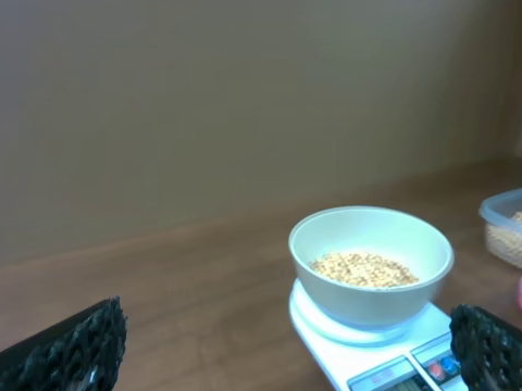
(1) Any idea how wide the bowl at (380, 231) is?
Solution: ~0.146 m.
